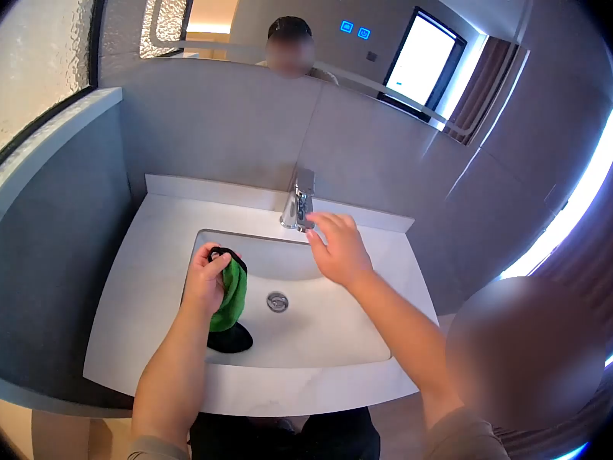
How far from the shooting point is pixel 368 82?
39.9cm

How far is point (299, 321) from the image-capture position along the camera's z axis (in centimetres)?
53.4

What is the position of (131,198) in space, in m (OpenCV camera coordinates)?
(-0.433, -0.077, 0.465)

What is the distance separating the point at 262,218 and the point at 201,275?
0.276m

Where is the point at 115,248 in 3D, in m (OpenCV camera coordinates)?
(-0.419, 0.042, 0.390)

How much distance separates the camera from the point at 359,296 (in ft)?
1.116

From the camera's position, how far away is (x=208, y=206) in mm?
560

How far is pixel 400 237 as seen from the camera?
707mm

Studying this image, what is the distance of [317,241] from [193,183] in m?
0.362

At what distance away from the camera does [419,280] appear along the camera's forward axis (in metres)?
0.594

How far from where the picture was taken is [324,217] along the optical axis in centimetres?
38.7

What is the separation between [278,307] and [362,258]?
12.78 inches

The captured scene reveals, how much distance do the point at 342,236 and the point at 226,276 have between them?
8.33 inches

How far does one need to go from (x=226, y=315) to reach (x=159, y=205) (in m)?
0.343

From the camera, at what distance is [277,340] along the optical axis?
0.476 metres

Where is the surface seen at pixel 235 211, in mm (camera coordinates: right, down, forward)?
(-181, -47, 581)

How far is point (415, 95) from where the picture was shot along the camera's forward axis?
1.916m

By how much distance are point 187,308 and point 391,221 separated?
0.615 metres
